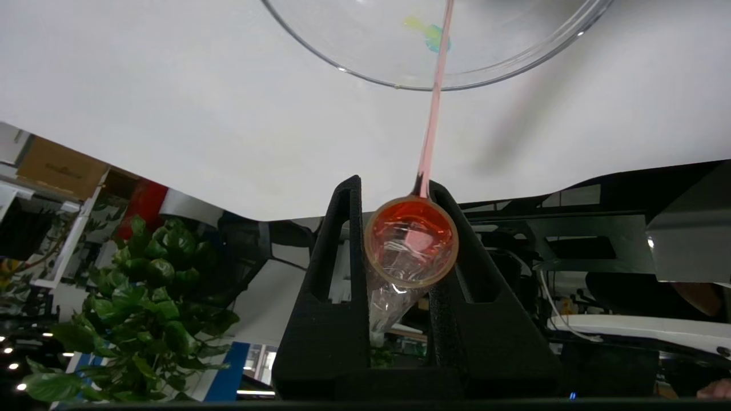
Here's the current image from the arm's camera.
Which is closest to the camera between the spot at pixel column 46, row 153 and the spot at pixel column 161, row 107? the spot at pixel column 161, row 107
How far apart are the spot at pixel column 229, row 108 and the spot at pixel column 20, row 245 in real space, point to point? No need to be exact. about 3.2 m
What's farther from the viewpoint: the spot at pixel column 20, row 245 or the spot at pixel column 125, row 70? the spot at pixel column 20, row 245
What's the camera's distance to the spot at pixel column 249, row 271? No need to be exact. about 2.0 m
